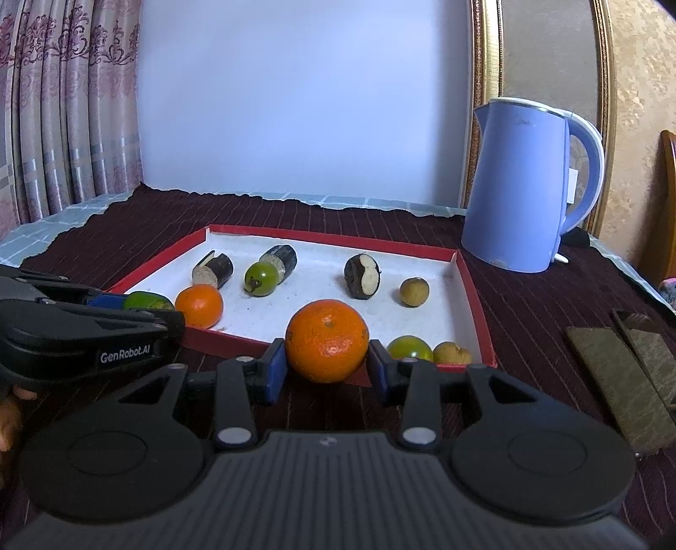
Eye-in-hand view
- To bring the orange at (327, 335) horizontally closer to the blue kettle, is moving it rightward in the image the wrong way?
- No.
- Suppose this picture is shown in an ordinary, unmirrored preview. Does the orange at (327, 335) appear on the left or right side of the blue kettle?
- Left.
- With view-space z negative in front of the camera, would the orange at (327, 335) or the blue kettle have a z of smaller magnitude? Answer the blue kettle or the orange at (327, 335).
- The orange.
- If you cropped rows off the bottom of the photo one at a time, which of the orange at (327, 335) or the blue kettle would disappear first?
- The orange.
